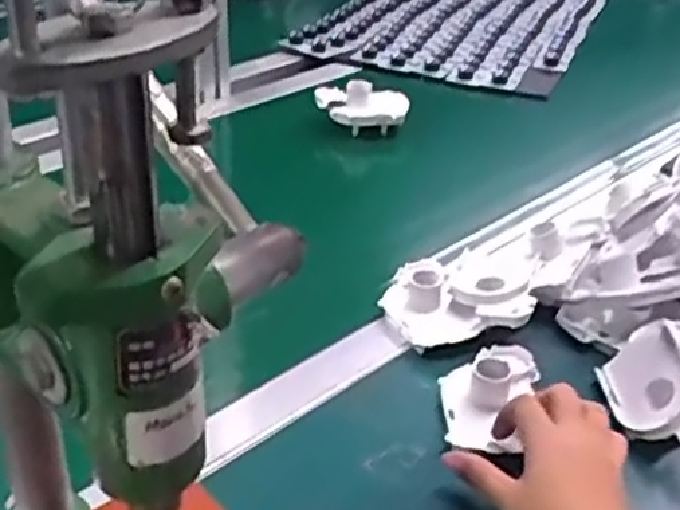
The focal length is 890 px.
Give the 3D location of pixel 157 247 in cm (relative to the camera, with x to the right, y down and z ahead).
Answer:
(-6.1, -0.2, 29.6)

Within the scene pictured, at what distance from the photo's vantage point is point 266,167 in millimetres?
1072

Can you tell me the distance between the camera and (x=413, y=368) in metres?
0.657

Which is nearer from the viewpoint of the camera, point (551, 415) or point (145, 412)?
point (145, 412)

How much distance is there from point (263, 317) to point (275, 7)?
512 millimetres

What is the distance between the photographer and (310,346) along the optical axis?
3.919 feet

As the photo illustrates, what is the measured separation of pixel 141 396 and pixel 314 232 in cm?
80.2

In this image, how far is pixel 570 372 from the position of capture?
2.124 ft

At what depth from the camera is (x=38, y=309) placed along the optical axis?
0.913 ft

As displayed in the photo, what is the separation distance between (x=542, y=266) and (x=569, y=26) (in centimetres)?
64.1

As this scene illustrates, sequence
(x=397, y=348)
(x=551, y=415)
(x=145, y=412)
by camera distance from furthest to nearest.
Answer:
(x=397, y=348)
(x=551, y=415)
(x=145, y=412)

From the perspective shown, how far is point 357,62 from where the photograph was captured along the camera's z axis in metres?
1.144

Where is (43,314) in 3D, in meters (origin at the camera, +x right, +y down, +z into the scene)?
(-0.093, 0.019, 0.279)

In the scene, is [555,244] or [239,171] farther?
[239,171]

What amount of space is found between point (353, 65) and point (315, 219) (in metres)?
0.214

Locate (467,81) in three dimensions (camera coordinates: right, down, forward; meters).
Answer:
(0.159, -0.217, 1.106)

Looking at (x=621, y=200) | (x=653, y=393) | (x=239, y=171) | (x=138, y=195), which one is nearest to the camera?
(x=138, y=195)

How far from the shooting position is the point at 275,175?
3.525 ft

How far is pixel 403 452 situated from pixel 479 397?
0.070m

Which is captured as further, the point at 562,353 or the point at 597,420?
the point at 562,353

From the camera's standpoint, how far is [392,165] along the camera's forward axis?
3.305 feet

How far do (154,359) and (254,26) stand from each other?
117.8 cm

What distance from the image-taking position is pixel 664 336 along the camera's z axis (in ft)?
2.027
